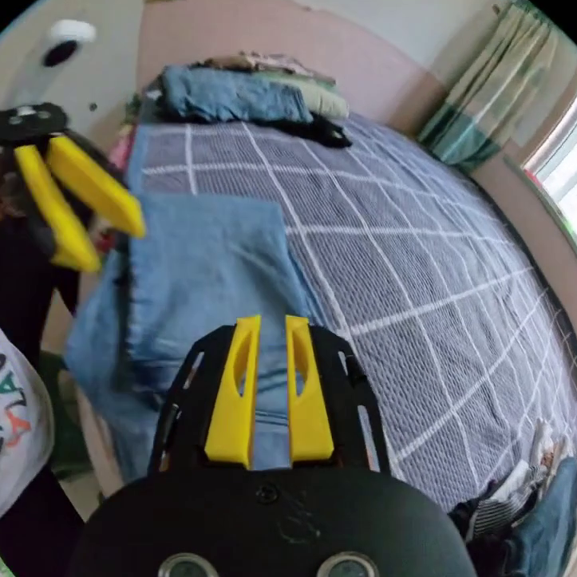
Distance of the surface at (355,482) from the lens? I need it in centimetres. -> Approx. 4.0 cm.
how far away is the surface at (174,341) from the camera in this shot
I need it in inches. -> Approx. 8.8 in.
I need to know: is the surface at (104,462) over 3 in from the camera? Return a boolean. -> True
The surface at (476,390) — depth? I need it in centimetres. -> Approx. 32.6 cm.
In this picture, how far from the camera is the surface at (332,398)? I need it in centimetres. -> Approx. 7.0 cm.
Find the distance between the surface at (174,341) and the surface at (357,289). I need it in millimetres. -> Approx. 274 mm.
